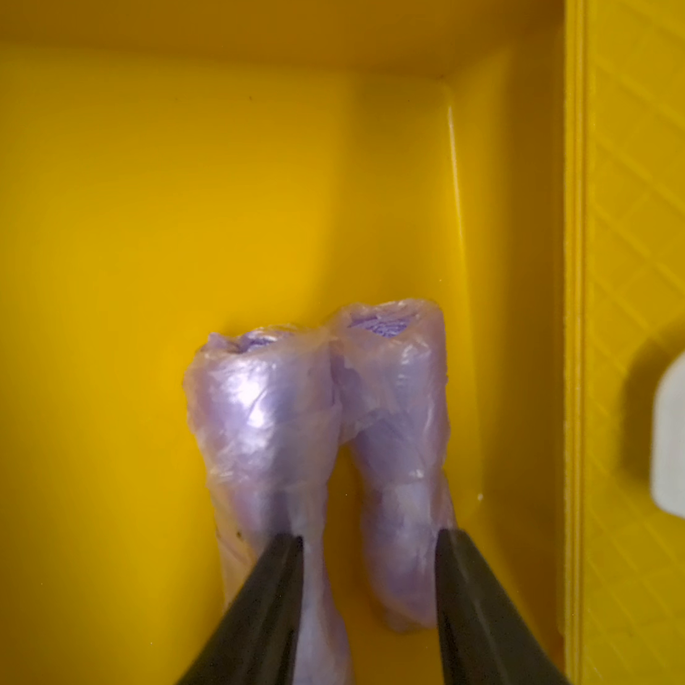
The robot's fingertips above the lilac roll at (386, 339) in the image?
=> No.
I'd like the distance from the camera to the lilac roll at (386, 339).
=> 116 mm.
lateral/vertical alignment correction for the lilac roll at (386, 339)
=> 7 mm right, then 32 mm up.
